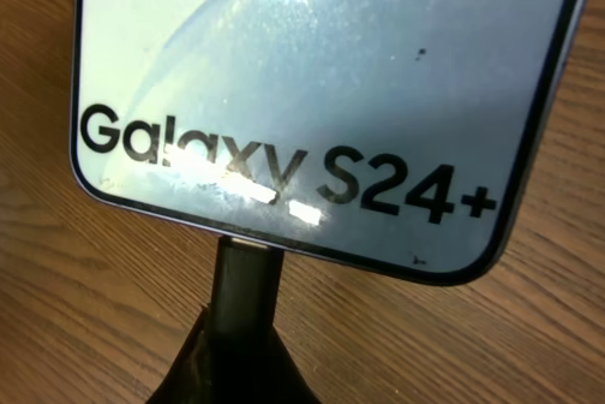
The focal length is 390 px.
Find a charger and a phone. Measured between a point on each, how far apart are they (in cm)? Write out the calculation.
Charger: at (249, 277), depth ≈ 7.1 cm
Phone: at (321, 79), depth ≈ 5.8 cm
Offset in the image plane ≈ 3.4 cm
Depth offset = 7.1 - 5.8 = 1.3 cm
Straight-line distance = √(offset in the image plane² + depth offset²) = √(3.4² + 1.3²) = 3.6 cm
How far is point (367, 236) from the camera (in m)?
0.06
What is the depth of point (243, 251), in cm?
7.0
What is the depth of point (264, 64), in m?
0.06
